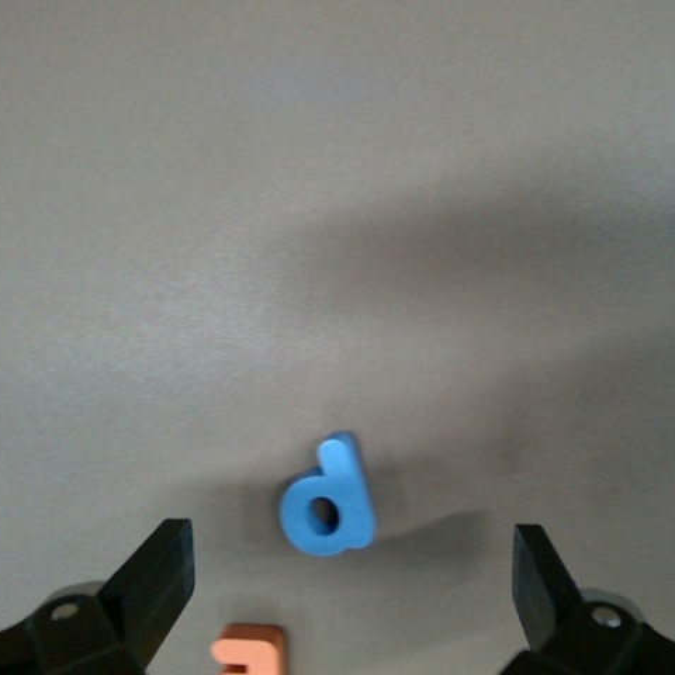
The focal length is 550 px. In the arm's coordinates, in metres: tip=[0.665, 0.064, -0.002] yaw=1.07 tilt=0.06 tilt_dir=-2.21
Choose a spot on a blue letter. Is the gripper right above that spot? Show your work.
Blue letter: at (338, 481)
Going straight down, the gripper lands at: (354, 549)
Offset right in the picture ≈ -0.004 m
Offset up in the picture ≈ 0.023 m
Picture right, in the arm's axes = (cos(yaw), sin(yaw)) = (cos(1.07), sin(1.07)) = (0.480, 0.877)
Picture up, in the arm's axes = (-sin(yaw), cos(yaw)) = (-0.877, 0.480)
Move = offset right × picture right + offset up × picture up = -0.004 × (0.480, 0.877) + 0.023 × (-0.877, 0.480) = (-0.022, 0.008) m
New position = tip + move = (0.665, 0.064) + (-0.022, 0.008) = (0.643, 0.072) m
Distance to move = √((-0.022)² + 0.008²) = 0.023 m
Lined up (within 0.02 m)? 0.023 ≥ 0.02, so no
